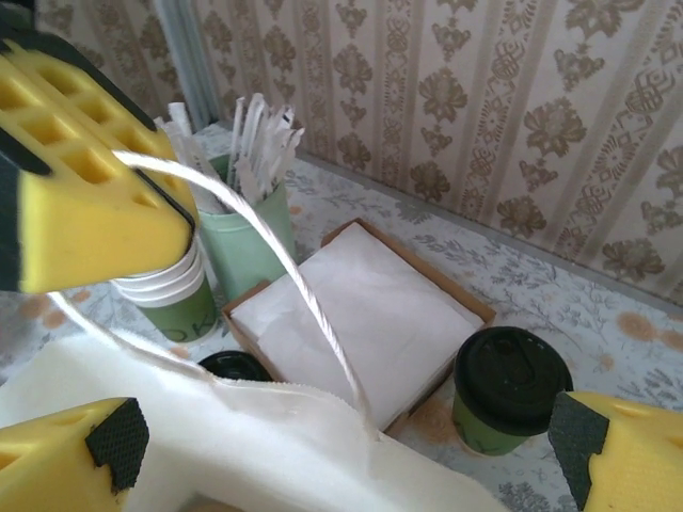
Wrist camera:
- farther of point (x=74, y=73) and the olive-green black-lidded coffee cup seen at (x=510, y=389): The olive-green black-lidded coffee cup seen at (x=510, y=389).
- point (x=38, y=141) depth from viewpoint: 10.0 centimetres.
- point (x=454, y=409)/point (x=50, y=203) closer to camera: Point (x=50, y=203).
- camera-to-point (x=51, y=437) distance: 7.0 centimetres.
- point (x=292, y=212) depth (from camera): 62.9 centimetres.
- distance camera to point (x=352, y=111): 64.1 centimetres.
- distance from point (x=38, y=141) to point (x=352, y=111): 58.1 centimetres.
